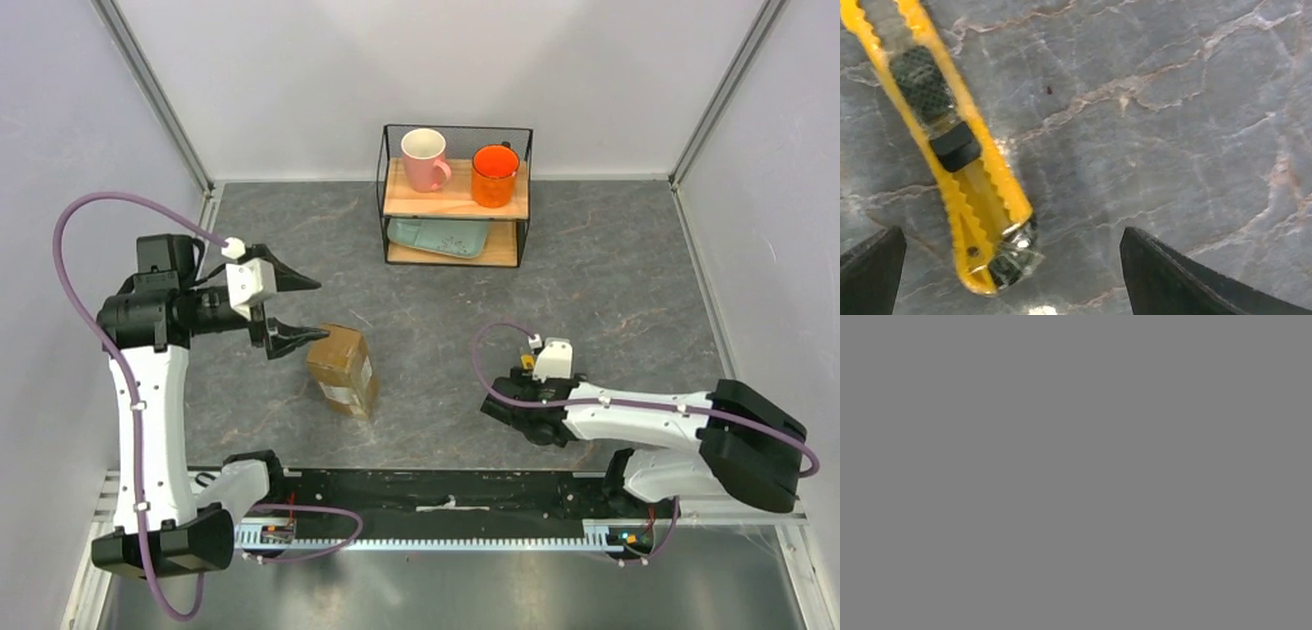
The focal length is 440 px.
1. Looking at the image, is the yellow utility knife seen at [930, 107] situated on the gripper's left or right?
left
2. How far forward must the end effector still travel before its fingertips draw level with the yellow utility knife seen at [930, 107]?
0.026 m
